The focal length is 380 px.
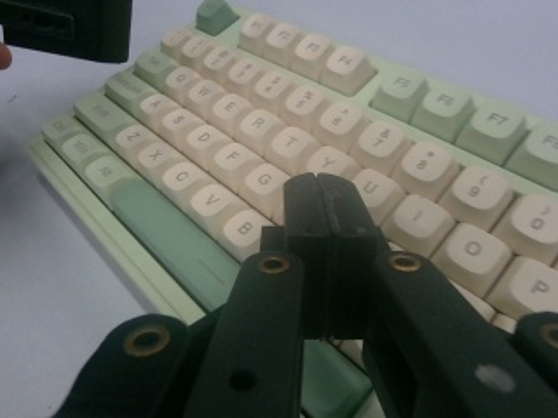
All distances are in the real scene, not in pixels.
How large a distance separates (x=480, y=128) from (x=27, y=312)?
19.0cm

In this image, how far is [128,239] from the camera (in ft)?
0.48

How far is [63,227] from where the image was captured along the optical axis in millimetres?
181

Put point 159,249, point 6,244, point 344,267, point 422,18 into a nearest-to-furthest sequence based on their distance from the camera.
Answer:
point 344,267 → point 159,249 → point 6,244 → point 422,18

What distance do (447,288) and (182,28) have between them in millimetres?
197

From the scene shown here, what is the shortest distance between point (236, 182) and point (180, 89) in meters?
0.07

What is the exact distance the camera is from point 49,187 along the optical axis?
19.9cm

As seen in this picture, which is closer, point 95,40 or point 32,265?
point 95,40

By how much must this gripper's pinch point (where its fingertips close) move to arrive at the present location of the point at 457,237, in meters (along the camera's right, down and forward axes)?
(0.042, 0.002, 0.000)

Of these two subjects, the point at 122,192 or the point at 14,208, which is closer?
the point at 122,192

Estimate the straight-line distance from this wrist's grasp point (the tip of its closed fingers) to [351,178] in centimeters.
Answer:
3.0

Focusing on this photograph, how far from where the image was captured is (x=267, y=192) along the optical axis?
136mm

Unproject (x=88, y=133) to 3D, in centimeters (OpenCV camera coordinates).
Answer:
(-9.0, -3.6, 18.1)

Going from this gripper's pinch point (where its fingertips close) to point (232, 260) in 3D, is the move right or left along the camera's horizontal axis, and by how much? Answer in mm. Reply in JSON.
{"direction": "left", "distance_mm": 27}

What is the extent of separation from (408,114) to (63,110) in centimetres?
21.0

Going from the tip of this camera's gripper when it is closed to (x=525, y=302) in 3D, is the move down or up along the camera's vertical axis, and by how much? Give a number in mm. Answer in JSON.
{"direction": "down", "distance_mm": 19}

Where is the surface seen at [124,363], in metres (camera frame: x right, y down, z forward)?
(-0.021, 0.021, 0.053)

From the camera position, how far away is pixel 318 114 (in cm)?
15.2

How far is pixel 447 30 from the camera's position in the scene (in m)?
0.23

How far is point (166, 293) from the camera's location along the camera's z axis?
0.424 ft

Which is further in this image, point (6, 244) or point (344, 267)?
point (6, 244)

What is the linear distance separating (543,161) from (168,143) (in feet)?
0.47

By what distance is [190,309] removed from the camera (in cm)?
12.4

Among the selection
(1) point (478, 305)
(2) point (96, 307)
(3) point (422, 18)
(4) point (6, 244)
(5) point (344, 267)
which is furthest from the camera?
(3) point (422, 18)

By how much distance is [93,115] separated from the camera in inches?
7.12

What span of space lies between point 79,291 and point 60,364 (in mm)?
29

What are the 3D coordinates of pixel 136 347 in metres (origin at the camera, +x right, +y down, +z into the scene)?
(-0.021, 0.020, 0.056)
